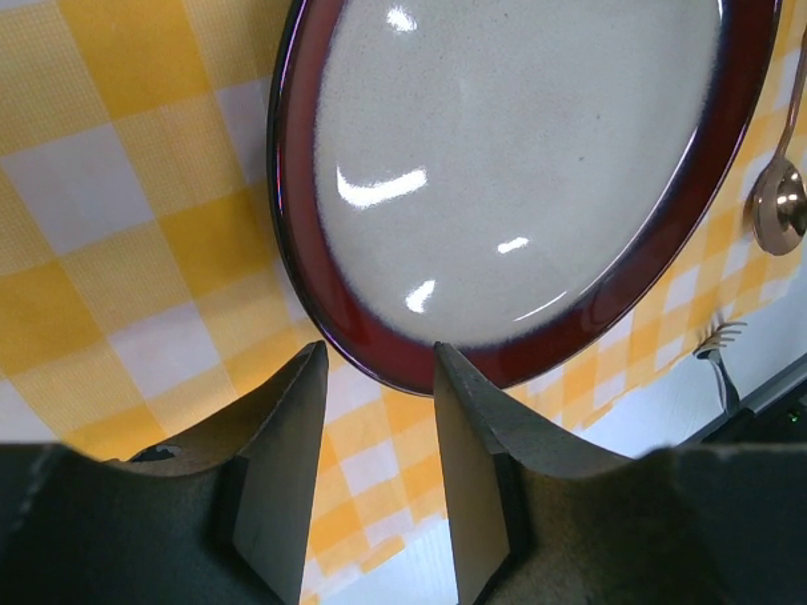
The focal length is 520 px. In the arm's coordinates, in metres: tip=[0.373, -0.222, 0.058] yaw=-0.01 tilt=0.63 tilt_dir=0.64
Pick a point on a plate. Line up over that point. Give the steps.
Plate: at (504, 144)
Where the gripper would land: (346, 320)
Error right in the image ≈ 0.064 m
Error up in the image ≈ 0.046 m
Image right, in the arm's axes = (cos(yaw), sin(yaw)) = (cos(-0.01), sin(-0.01)) = (1.000, -0.010)
Image up, in the arm's axes = (-sin(yaw), cos(yaw)) = (0.010, 1.000)
Move = error right × image right + error up × image up = 0.064 × (1.000, -0.010) + 0.046 × (0.010, 1.000) = (0.064, 0.045) m
New position = tip + move = (0.373, -0.222) + (0.064, 0.045) = (0.437, -0.177) m
Length of the move = √(0.064² + 0.045²) = 0.078 m
Already lined up (within 0.02 m)? 0.078 ≥ 0.02, so no
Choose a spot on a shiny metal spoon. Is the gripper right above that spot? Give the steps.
Shiny metal spoon: at (778, 199)
Where the gripper would land: (346, 320)
Error right in the image ≈ 0.268 m
Error up in the image ≈ -0.008 m (as if seen from straight overhead; perspective puts the point's pixel above the landing spot)
Image right, in the arm's axes = (cos(yaw), sin(yaw)) = (cos(-0.01), sin(-0.01)) = (1.000, -0.010)
Image up, in the arm's axes = (-sin(yaw), cos(yaw)) = (0.010, 1.000)
Move = error right × image right + error up × image up = 0.268 × (1.000, -0.010) + (-0.008) × (0.010, 1.000) = (0.268, -0.011) m
New position = tip + move = (0.373, -0.222) + (0.268, -0.011) = (0.641, -0.233) m
Length of the move = √(0.268² + (-0.011)²) = 0.268 m
Lined up (within 0.02 m)? 0.268 ≥ 0.02, so no
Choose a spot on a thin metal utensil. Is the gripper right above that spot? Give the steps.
Thin metal utensil: at (725, 332)
Where the gripper would land: (346, 320)
Error right in the image ≈ 0.273 m
Error up in the image ≈ -0.100 m
Image right, in the arm's axes = (cos(yaw), sin(yaw)) = (cos(-0.01), sin(-0.01)) = (1.000, -0.010)
Image up, in the arm's axes = (-sin(yaw), cos(yaw)) = (0.010, 1.000)
Move = error right × image right + error up × image up = 0.273 × (1.000, -0.010) + (-0.100) × (0.010, 1.000) = (0.272, -0.103) m
New position = tip + move = (0.373, -0.222) + (0.272, -0.103) = (0.645, -0.325) m
Length of the move = √(0.272² + (-0.103)²) = 0.291 m
Lined up (within 0.02 m)? 0.291 ≥ 0.02, so no
